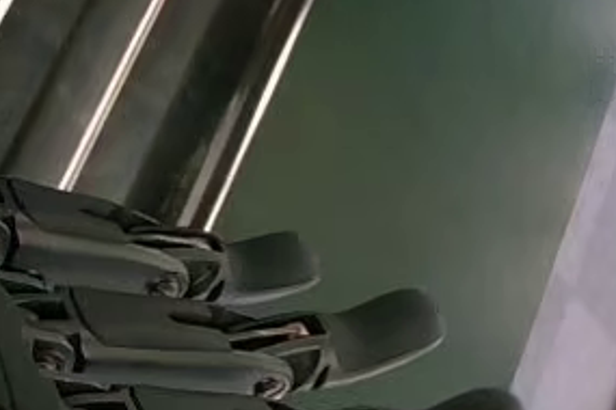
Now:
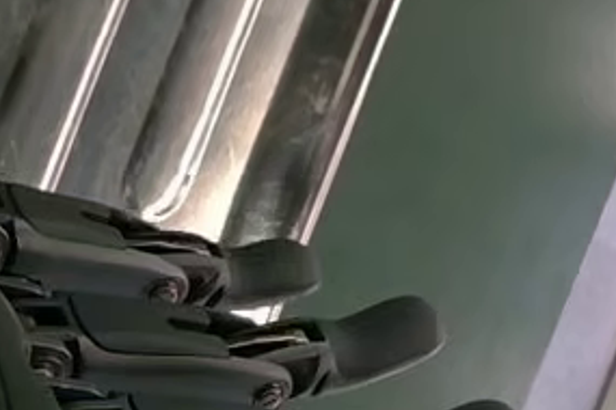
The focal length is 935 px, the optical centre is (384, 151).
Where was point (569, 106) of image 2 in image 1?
[453, 316]
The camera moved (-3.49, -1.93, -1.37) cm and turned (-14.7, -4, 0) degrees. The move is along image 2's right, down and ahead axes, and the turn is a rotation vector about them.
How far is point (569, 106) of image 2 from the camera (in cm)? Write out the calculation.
Same point in image 1: (453, 316)
Lens distortion: small
Corrected for the turn = (453, 316) rotated by (14.7, 4, 0) degrees = (518, 74)
Disparity in x = 518 - 569 = -51 px
Pixels from centre = 518 - 384 = 134 px
Depth = (focal length · move right - pixels from centre · move ahead) / disparity = (935 · (-3.49) - 134 · (-1.37)) / (-51) = (-3263.15 - (-183.58)) / (-51) = -3079.57 / (-51) = 60.4 cm
